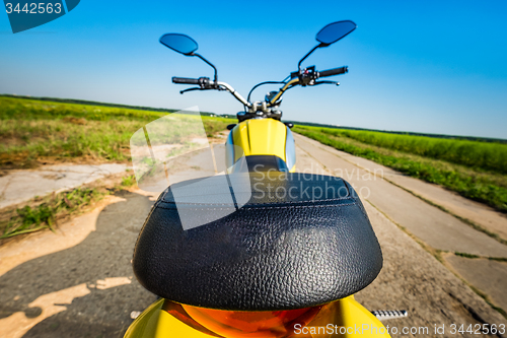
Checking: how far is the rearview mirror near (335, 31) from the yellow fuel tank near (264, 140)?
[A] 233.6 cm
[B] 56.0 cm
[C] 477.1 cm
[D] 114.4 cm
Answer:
[B] 56.0 cm
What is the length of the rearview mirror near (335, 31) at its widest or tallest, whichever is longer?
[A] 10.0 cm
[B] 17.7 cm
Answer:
[B] 17.7 cm
